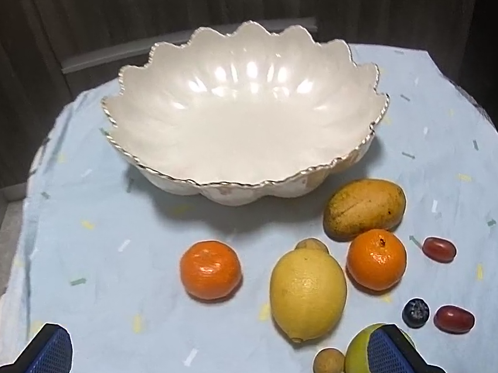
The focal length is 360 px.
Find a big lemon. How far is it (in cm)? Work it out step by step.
Position in the image: (306, 282)
Endpoints: (308, 248), (308, 339)
Span in pixels = 339 - 248 = 91 px
True span ≈ 6.1 cm
Distance from the camera = focal length · true span / span in pixels = 360 · 6.1 / 91 = 24.1 cm
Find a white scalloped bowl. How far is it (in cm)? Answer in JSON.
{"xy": [251, 113], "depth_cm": 40.3}
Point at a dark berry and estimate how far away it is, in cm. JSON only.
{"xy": [417, 311], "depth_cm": 23.2}
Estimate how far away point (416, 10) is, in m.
0.643
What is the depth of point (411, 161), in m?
0.333
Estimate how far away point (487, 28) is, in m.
0.561
